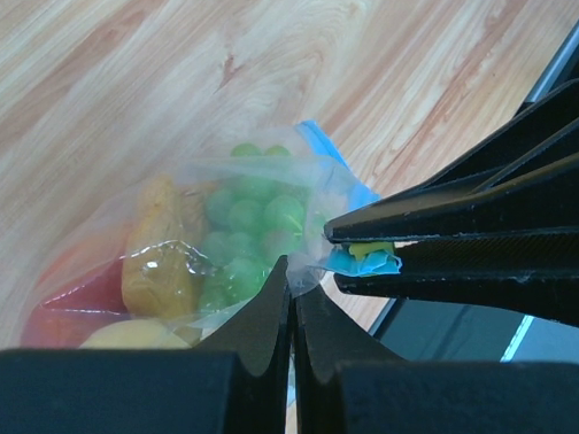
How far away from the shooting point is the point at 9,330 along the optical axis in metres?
0.24

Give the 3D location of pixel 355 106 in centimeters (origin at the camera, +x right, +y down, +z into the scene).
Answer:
(4.9, -8.2, 32.9)

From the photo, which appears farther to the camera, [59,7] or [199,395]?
[59,7]

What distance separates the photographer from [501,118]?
1.277 feet

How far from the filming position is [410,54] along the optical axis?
1.140 ft

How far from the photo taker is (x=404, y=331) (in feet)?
1.15

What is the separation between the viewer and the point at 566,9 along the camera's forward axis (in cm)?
42.2

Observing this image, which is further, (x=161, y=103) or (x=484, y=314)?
(x=484, y=314)

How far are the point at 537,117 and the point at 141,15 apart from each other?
0.777 ft

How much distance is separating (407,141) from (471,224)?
277 millimetres

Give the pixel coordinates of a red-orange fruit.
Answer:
[64, 312]

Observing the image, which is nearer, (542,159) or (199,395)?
(199,395)

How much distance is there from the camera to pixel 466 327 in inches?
14.71

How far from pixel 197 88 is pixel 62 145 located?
0.09m

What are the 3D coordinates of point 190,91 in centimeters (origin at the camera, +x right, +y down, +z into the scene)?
(-6.2, -7.9, 28.0)

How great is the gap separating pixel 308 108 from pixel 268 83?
34 millimetres

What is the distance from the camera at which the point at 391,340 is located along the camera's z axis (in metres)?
0.35

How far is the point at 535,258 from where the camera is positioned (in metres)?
0.08
